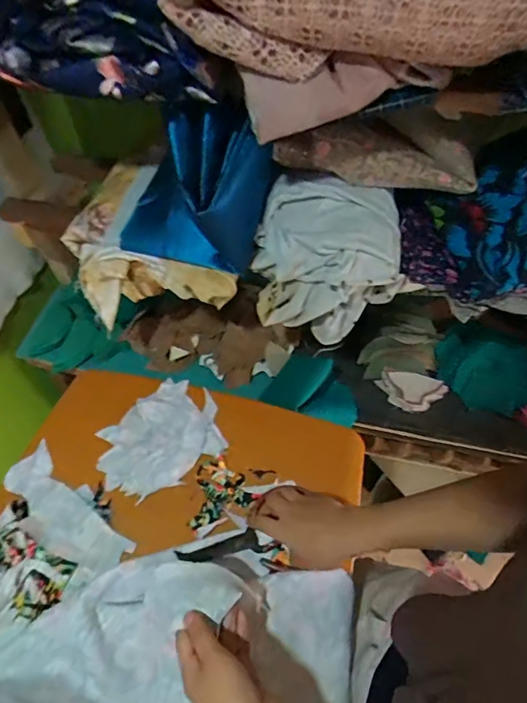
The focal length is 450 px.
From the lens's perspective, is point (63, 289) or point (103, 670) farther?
point (63, 289)

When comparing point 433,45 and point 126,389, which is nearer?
point 433,45

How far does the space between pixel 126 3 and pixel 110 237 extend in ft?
0.870

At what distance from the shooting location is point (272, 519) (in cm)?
52.1

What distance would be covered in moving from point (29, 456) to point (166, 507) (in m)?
0.215

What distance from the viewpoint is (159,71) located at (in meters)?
0.462

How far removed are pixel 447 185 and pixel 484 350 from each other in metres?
0.349

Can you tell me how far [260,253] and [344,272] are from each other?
0.411 ft

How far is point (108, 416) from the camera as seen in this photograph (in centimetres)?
68.2

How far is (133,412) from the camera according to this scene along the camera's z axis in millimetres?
667

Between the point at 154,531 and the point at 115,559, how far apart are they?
2.16 inches

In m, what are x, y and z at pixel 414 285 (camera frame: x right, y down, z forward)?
(0.200, -0.087, 0.591)

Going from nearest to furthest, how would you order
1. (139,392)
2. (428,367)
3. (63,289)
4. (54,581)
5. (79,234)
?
(54,581), (79,234), (139,392), (428,367), (63,289)

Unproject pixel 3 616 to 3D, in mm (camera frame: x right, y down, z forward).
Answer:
(-301, 306, 515)

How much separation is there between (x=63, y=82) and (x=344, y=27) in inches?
11.10

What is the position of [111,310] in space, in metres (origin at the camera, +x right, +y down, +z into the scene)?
(-0.224, -0.060, 0.657)

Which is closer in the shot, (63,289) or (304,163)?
(304,163)

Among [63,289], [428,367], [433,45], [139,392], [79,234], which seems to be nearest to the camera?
[433,45]

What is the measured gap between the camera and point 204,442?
2.090ft

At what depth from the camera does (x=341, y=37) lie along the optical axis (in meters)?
0.381

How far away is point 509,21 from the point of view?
344 mm

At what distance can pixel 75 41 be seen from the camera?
42.1cm

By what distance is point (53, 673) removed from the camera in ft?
1.586
